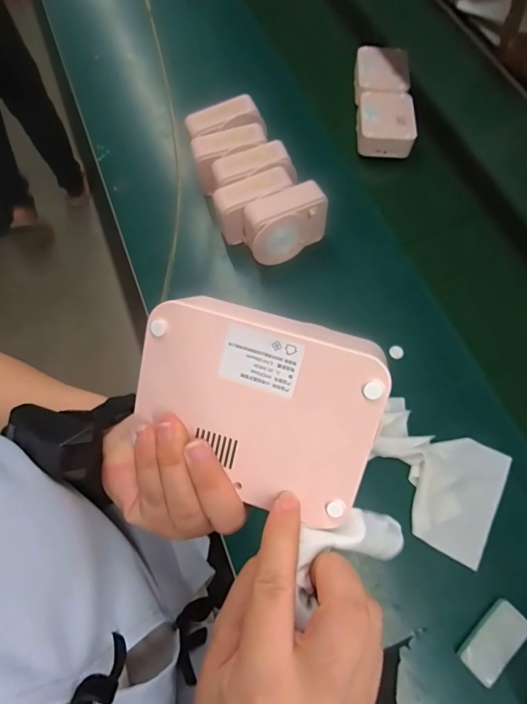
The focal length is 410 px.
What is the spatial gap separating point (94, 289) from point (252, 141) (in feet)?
3.818

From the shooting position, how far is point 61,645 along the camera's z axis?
0.630 feet

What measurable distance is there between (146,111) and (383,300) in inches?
23.16

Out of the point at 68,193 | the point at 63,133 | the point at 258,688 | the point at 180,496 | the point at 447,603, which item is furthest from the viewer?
the point at 68,193

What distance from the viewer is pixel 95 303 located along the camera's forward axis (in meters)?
1.621

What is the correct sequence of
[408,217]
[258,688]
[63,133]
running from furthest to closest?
[63,133] > [408,217] > [258,688]

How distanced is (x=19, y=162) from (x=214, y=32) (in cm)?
86.1

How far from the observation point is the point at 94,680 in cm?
18.6

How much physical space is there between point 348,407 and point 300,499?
58 mm

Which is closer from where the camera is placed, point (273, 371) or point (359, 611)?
point (359, 611)

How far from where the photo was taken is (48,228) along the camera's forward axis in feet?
4.911

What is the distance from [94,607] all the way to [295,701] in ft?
0.368

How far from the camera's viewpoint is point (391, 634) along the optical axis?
507 millimetres

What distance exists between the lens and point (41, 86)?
1.234m

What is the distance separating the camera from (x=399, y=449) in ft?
1.852

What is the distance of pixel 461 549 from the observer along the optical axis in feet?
1.744

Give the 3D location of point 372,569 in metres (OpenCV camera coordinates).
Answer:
(0.142, 0.282, 0.536)

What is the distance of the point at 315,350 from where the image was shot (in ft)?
0.656

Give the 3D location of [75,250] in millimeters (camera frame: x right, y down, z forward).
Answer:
(-730, -394, 1600)

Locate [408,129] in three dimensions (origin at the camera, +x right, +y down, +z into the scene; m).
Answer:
(0.254, -0.389, 0.723)

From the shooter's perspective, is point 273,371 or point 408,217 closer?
point 273,371

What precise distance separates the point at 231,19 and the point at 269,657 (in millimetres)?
1233

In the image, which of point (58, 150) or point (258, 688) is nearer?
point (258, 688)
